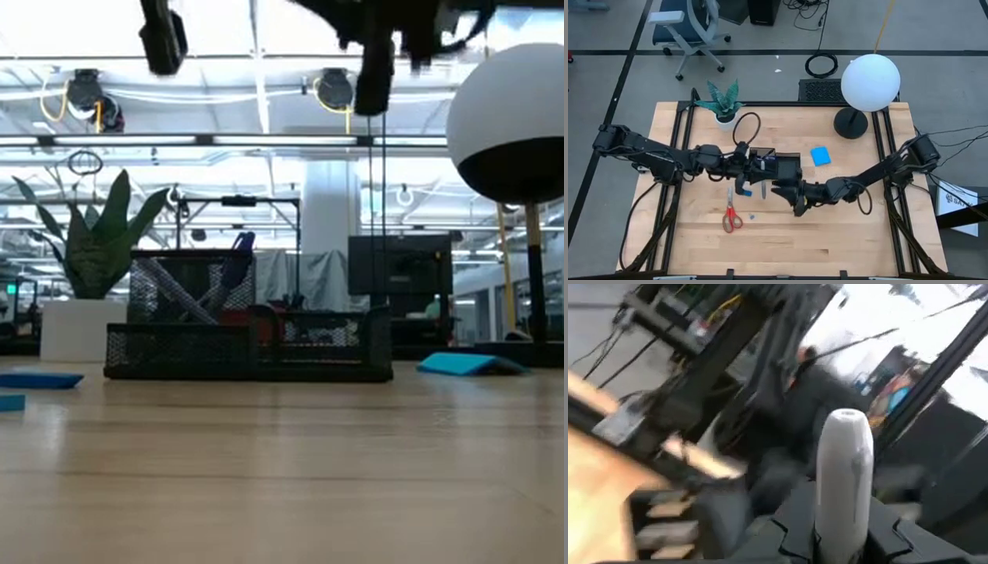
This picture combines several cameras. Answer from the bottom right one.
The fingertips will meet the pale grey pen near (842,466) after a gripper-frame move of 0.00 m to the right, 0.03 m up and 0.04 m back.
